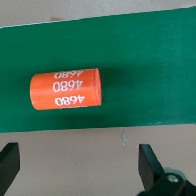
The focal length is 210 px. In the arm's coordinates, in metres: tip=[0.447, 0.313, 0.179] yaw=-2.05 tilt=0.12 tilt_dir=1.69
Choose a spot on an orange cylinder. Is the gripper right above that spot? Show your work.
Orange cylinder: at (65, 89)
Where the gripper would land: (93, 104)
Offset right in the picture ≈ -0.027 m
Offset up in the picture ≈ 0.031 m
Picture right, in the arm's axes = (cos(yaw), sin(yaw)) = (cos(-2.05), sin(-2.05)) = (-0.461, -0.887)
Picture up, in the arm's axes = (-sin(yaw), cos(yaw)) = (0.887, -0.461)
Move = offset right · picture right + offset up · picture up = -0.027 · (-0.461, -0.887) + 0.031 · (0.887, -0.461) = (0.040, 0.010) m
New position = tip + move = (0.447, 0.313) + (0.040, 0.010) = (0.487, 0.323) m
Distance to move = √(0.040² + 0.010²) = 0.041 m
Lined up (within 0.02 m)? 0.041 ≥ 0.02, so no
